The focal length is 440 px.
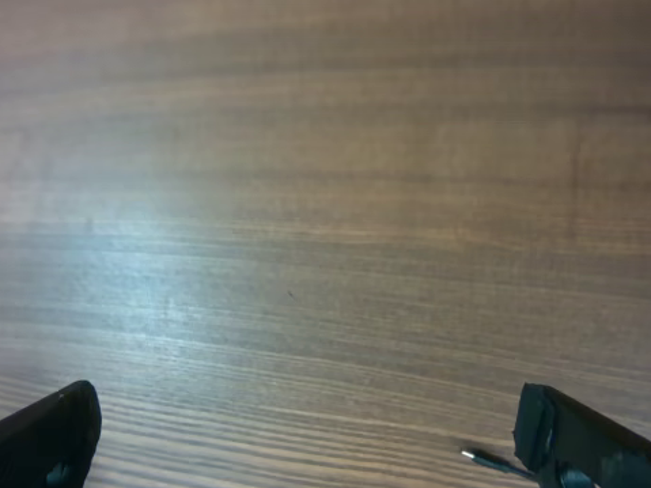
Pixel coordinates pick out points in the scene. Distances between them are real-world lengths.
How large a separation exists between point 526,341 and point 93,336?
1.028 feet

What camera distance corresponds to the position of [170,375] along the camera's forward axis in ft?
1.04

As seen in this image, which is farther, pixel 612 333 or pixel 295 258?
pixel 295 258

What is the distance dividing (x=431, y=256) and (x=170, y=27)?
337 millimetres

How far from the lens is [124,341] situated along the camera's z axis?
0.33 meters

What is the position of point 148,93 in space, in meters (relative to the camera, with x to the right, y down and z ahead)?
(-0.165, -0.140, 0.405)

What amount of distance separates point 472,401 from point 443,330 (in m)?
0.05

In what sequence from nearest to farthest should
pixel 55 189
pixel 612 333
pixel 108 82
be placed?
pixel 612 333
pixel 55 189
pixel 108 82

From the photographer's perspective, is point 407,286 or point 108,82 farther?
point 108,82

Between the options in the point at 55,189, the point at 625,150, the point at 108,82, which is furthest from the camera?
the point at 108,82

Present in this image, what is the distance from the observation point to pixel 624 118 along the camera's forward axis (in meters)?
0.31

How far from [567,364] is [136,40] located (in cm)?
46.2

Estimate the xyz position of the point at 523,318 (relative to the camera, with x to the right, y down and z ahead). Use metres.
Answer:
(0.126, 0.047, 0.282)

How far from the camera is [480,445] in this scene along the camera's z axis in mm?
265

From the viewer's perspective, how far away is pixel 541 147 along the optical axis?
0.32m

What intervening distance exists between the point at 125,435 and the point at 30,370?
10.2 cm

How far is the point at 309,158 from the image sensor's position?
13.74 inches

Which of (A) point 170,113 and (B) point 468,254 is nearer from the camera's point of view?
(B) point 468,254

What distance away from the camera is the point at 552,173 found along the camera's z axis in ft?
1.01

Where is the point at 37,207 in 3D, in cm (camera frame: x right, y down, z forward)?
(-26.1, -3.3, 39.0)

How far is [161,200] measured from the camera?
14.36 inches

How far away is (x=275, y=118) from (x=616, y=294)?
27.7 centimetres

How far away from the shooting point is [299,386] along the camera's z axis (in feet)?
0.97
